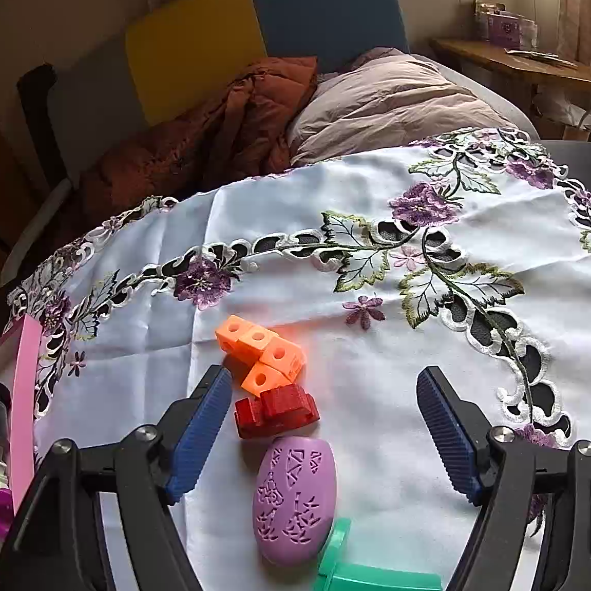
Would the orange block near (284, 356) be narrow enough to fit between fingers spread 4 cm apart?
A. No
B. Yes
B

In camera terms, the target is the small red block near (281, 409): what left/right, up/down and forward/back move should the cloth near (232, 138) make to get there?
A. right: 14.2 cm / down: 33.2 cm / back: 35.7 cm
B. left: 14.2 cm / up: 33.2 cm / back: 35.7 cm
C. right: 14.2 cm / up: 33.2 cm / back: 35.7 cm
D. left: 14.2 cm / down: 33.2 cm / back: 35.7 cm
A

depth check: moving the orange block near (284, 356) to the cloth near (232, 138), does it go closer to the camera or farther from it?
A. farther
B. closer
A

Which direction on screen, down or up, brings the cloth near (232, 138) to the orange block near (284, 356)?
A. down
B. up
A

